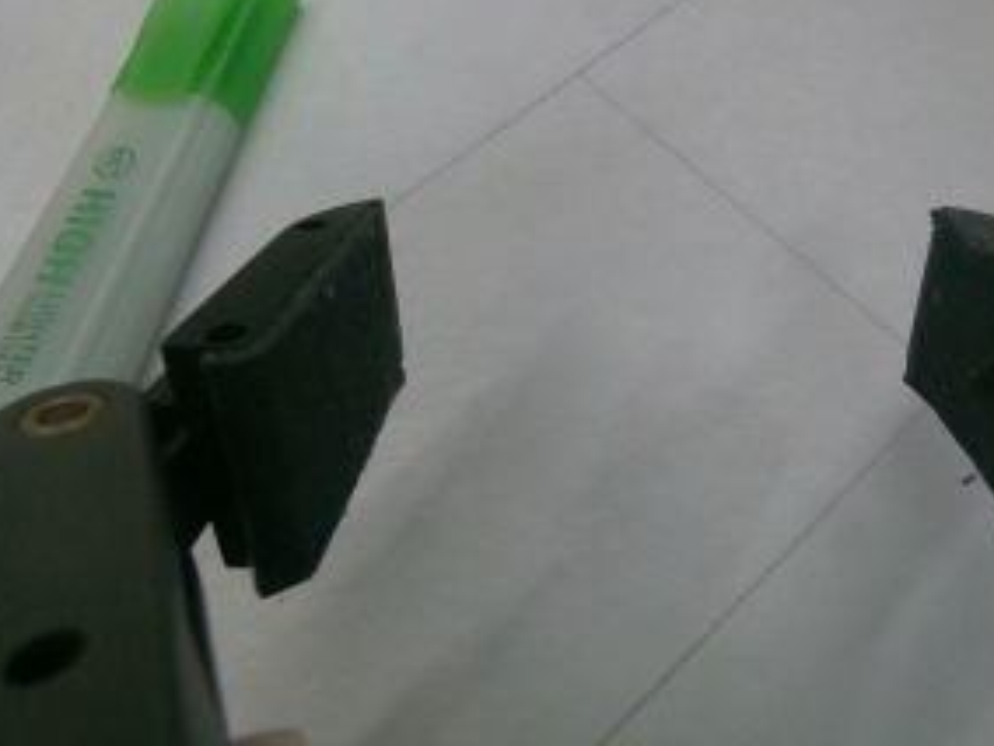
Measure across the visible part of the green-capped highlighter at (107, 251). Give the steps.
True span ≈ 2.4 cm
Edges: (43, 215), (172, 287)
Span in the image = √((172 - 43)² + (287 - 215)²) = 148 px
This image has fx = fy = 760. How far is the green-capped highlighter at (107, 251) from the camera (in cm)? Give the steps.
Depth = focal length × true span / span in the image = 760 × 2.4 / 148 = 12.3 cm
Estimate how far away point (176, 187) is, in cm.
13.5
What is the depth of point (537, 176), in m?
0.146
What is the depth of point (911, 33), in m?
0.157
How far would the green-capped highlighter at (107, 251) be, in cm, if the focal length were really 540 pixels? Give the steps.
Depth = focal length × true span / span in the image = 540 × 2.4 / 148 = 8.8 cm
